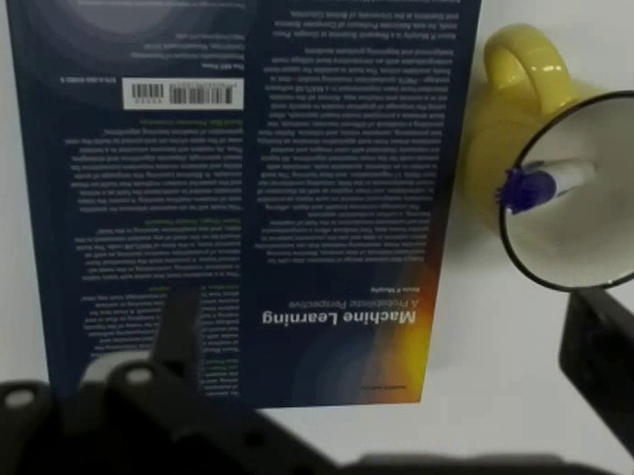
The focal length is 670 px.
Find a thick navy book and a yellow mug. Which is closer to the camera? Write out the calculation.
Thick navy book: at (242, 85), depth ≈ 30.7 cm
Yellow mug: at (585, 239), depth ≈ 34.5 cm
Comparison: 30.7 < 34.5
Answer: thick navy book
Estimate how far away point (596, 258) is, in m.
0.331
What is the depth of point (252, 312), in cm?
35.5
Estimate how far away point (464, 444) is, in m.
0.462
